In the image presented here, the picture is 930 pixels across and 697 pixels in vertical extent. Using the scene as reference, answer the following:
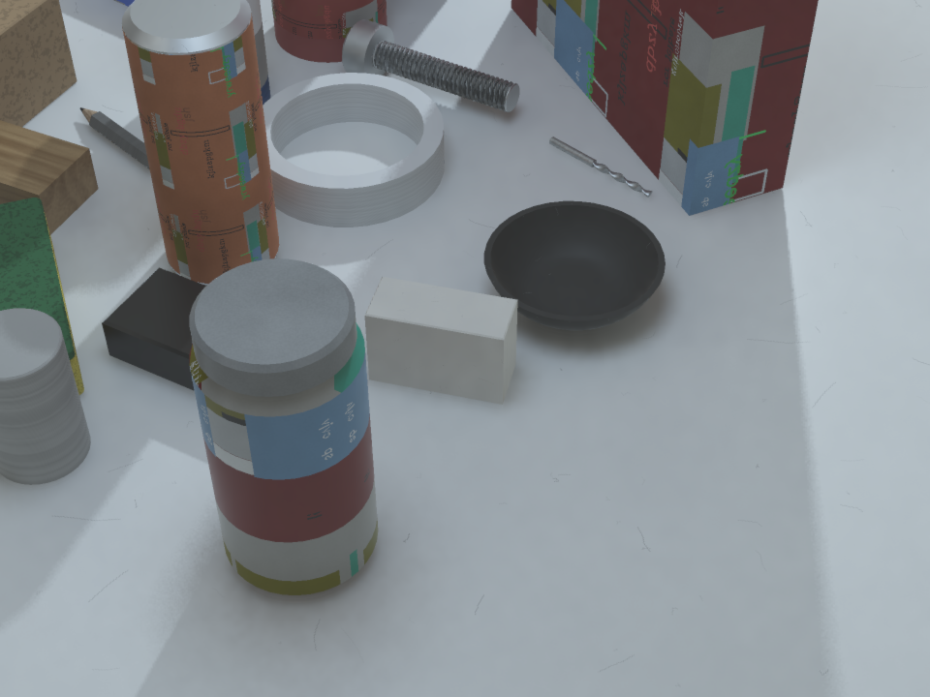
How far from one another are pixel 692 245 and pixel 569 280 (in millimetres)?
67

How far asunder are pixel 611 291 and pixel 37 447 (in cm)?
26.1

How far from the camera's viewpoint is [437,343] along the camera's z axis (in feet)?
2.02

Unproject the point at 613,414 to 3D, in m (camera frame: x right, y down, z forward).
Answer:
(0.063, 0.028, 0.627)

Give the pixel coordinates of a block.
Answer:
(442,339)

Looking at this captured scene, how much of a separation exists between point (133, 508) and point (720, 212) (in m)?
0.32

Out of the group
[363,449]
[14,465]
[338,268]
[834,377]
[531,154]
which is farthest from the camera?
[531,154]

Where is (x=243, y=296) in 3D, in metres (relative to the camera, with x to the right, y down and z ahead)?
(-0.074, -0.017, 0.496)

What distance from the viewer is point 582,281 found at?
26.82 inches

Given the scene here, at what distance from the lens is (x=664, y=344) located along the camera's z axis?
2.157ft

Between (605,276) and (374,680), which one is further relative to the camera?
(605,276)

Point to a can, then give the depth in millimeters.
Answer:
(203,132), 619 millimeters

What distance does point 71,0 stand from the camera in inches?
33.88

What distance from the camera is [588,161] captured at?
74.6 centimetres

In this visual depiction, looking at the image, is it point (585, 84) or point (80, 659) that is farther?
point (585, 84)

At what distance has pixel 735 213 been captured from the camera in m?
0.72

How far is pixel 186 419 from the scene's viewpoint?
626mm

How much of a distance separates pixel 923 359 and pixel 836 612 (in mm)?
147

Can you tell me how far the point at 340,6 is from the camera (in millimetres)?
791
